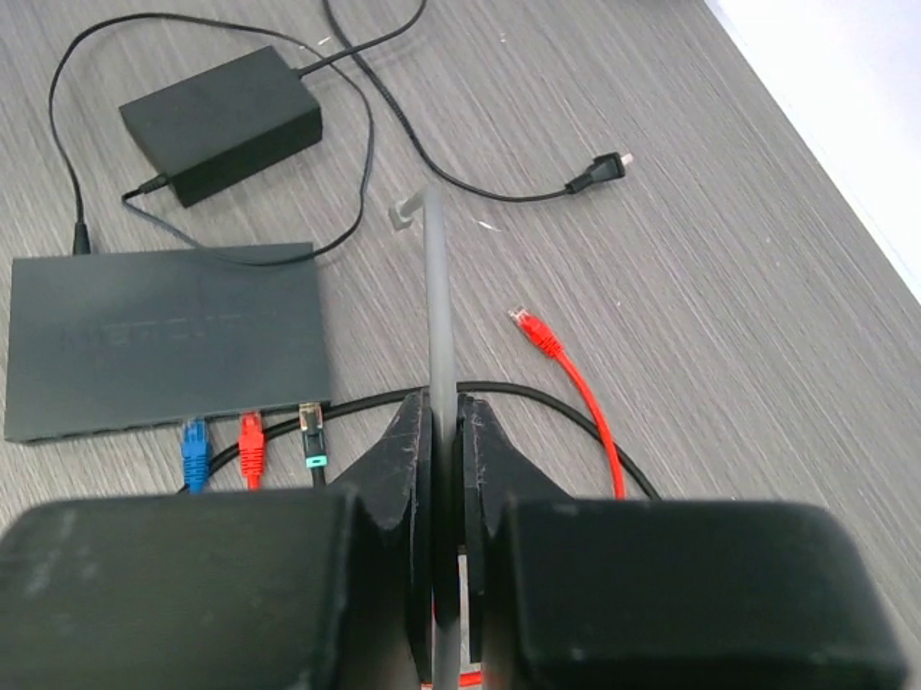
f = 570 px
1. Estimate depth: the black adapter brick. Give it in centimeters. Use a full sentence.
The distance from the camera to the black adapter brick is 33.8 cm.
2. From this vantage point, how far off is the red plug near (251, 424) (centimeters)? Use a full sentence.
The camera is separated from the red plug near (251, 424) by 30.6 cm.
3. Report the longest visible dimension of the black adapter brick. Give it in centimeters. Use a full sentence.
In real life, the black adapter brick is about 10.5 cm long.
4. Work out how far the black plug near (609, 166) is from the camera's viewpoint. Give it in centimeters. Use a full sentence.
The distance between the lens and the black plug near (609, 166) is 41.2 cm.
